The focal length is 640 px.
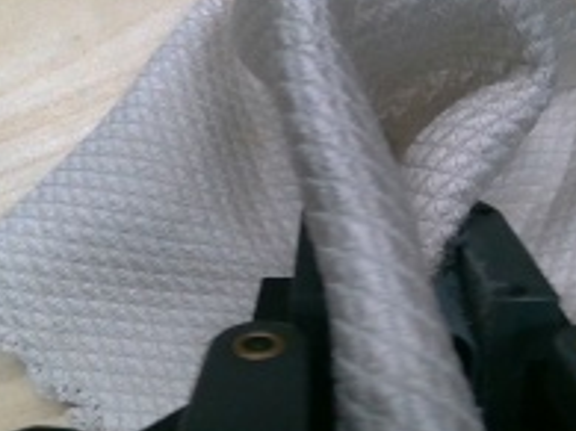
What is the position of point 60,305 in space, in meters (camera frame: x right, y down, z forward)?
(-0.034, 0.014, 0.100)

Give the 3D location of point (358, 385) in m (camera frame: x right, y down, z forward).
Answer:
(0.008, 0.018, 0.069)

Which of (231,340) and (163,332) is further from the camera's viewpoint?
(163,332)

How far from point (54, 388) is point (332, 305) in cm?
4.9

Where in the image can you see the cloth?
(367, 113)

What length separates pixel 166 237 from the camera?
0.331 feet

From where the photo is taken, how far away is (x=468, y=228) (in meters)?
0.09

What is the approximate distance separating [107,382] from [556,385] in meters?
0.06

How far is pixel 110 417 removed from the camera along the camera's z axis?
0.316 feet

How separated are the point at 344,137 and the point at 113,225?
41mm

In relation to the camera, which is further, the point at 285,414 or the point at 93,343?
the point at 93,343

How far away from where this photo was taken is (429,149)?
9.3 centimetres

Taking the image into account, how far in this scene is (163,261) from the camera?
100 mm

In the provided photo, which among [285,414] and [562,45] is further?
[562,45]

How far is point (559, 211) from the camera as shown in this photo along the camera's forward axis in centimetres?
9.7

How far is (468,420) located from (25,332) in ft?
0.22

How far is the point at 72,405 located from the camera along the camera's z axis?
99mm

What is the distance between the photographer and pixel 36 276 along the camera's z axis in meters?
0.10
